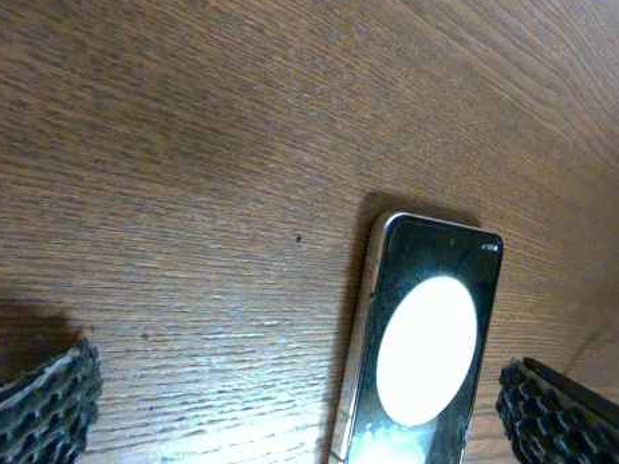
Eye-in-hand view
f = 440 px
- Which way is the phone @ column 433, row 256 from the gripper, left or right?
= right
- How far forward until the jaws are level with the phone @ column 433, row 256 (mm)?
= 62
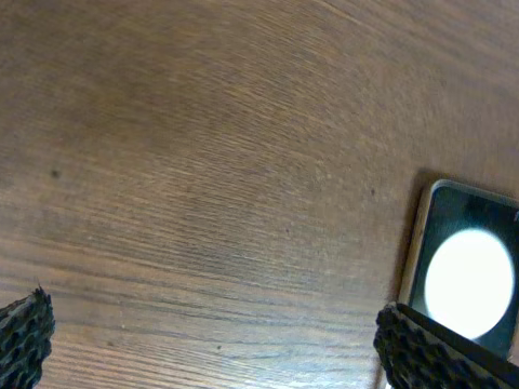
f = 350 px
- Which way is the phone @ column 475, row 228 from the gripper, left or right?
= right
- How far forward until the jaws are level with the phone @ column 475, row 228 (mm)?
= 83
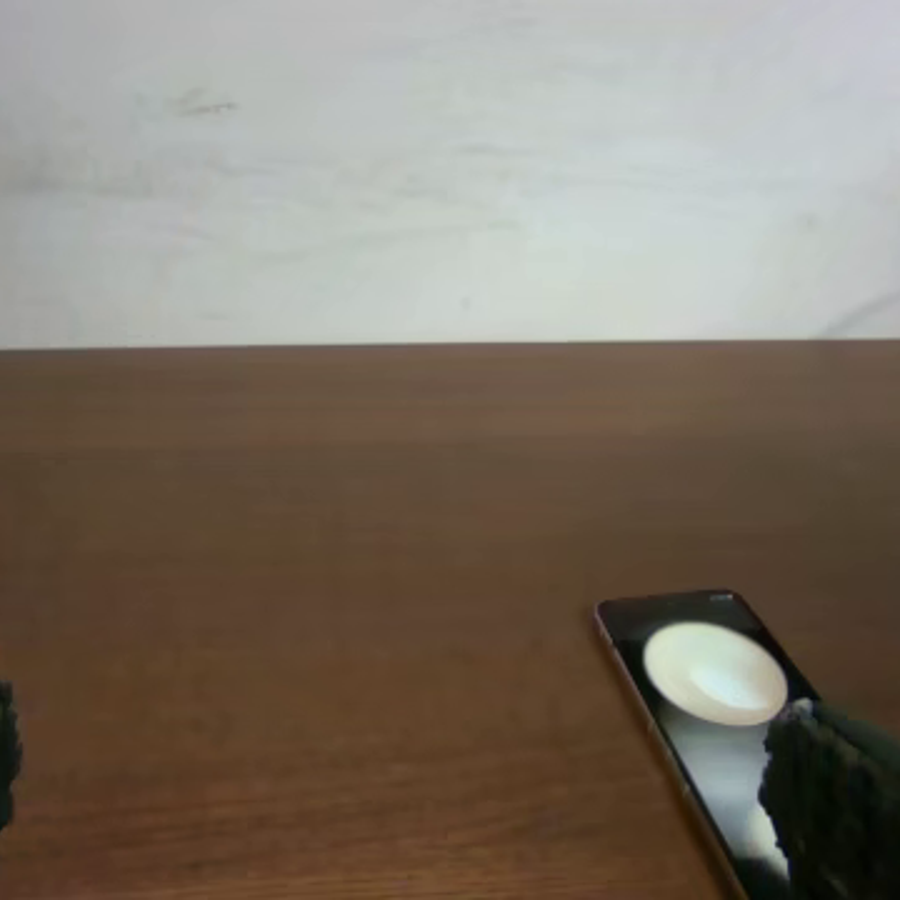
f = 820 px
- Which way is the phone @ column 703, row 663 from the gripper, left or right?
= right
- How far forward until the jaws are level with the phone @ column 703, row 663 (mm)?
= 191
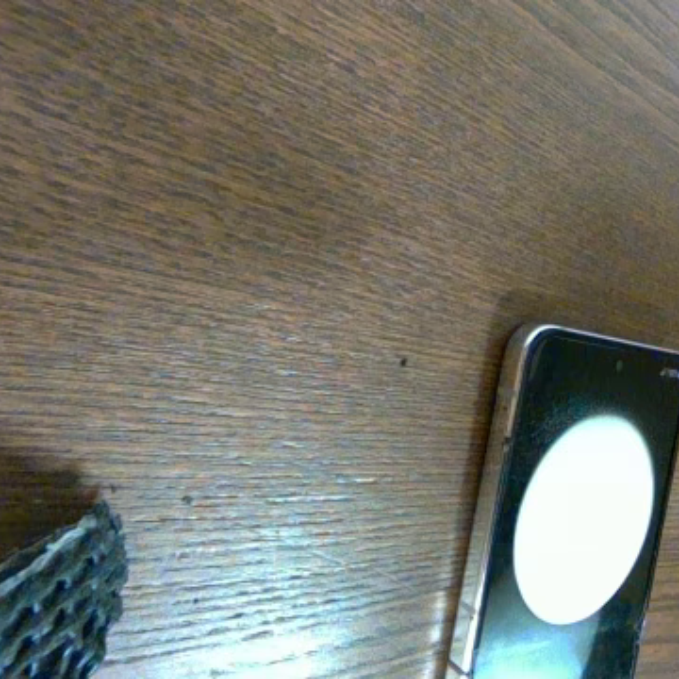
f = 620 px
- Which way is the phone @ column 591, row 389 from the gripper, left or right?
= right
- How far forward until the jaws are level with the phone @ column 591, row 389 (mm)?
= 62
